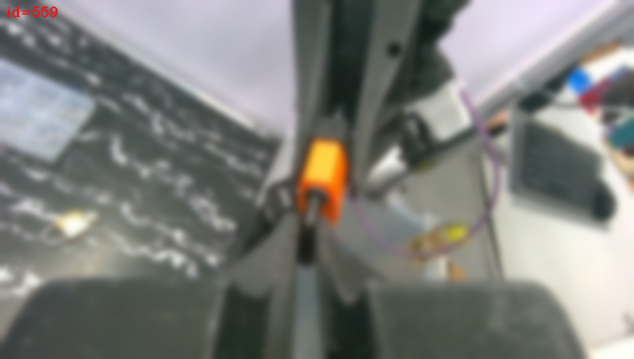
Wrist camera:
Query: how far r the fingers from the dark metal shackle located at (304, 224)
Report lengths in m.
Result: Something like 0.012 m.
